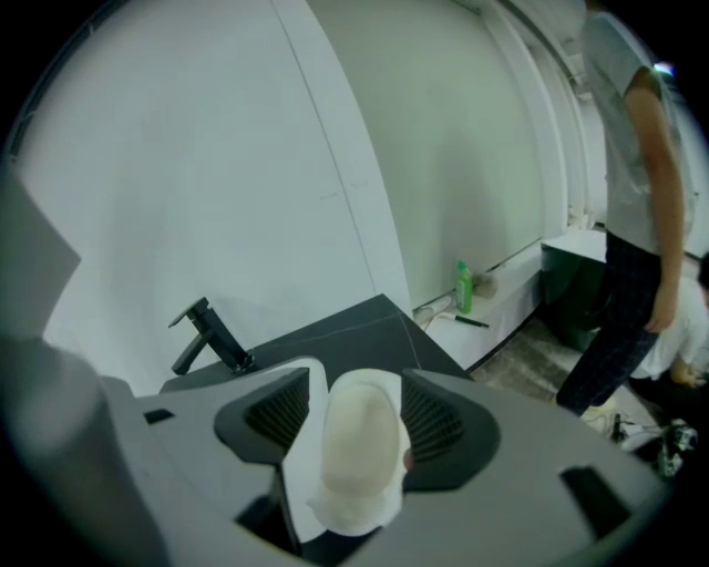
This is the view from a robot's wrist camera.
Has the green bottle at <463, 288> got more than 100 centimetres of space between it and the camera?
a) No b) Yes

a) No

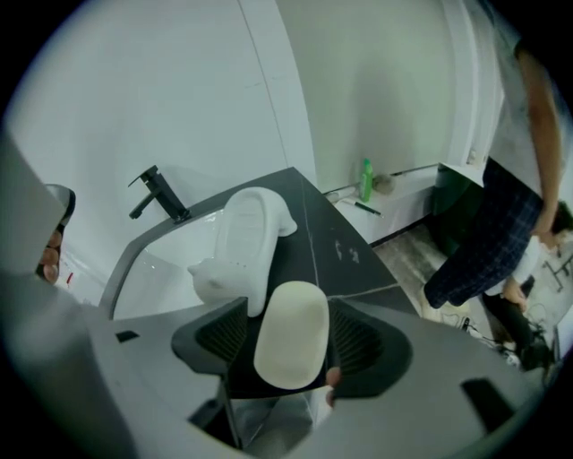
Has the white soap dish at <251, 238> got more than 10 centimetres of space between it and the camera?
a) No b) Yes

b) Yes

